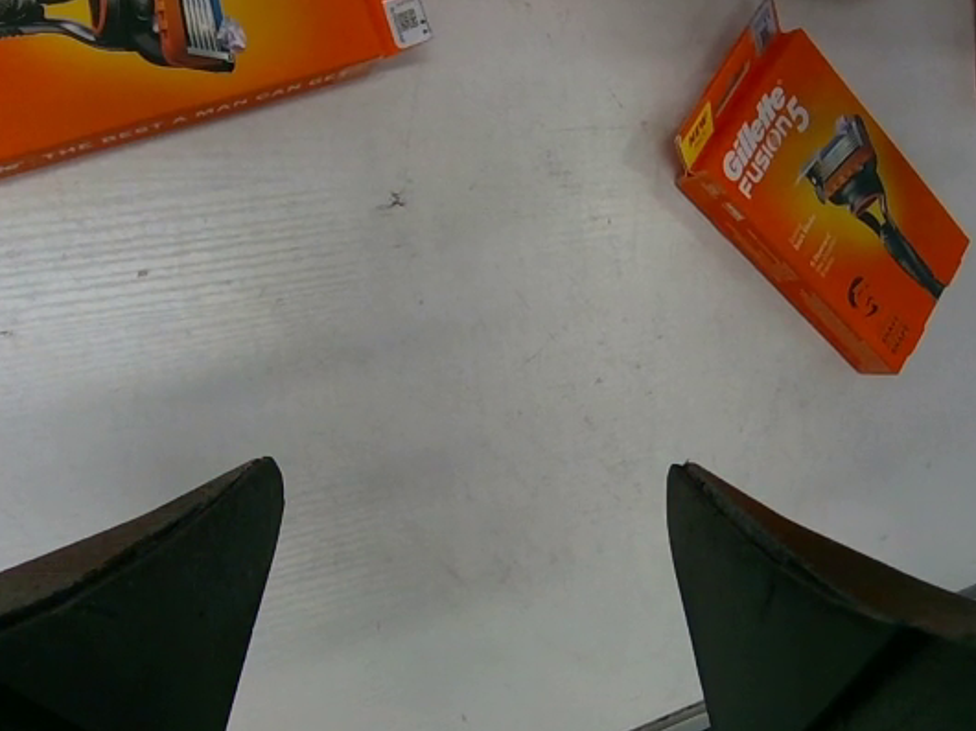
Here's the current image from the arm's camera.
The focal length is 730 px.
Query: Advance the TCP 5 inches along its approach direction: would it remain short of the orange pack at pixel 792,170? (Y/N)
Result: Y
Query: What direction, left or right, puts the gripper in line with the orange pack at pixel 792,170?
Result: right
